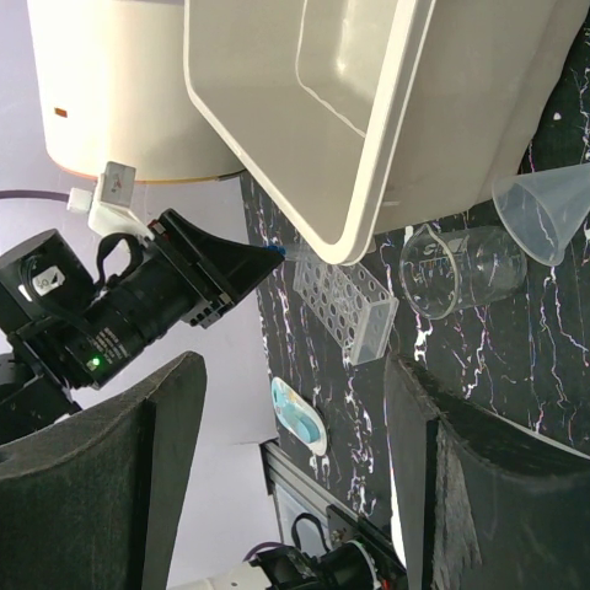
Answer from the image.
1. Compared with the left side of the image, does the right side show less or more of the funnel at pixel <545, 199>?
more
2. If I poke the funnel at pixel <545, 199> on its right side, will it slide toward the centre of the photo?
yes
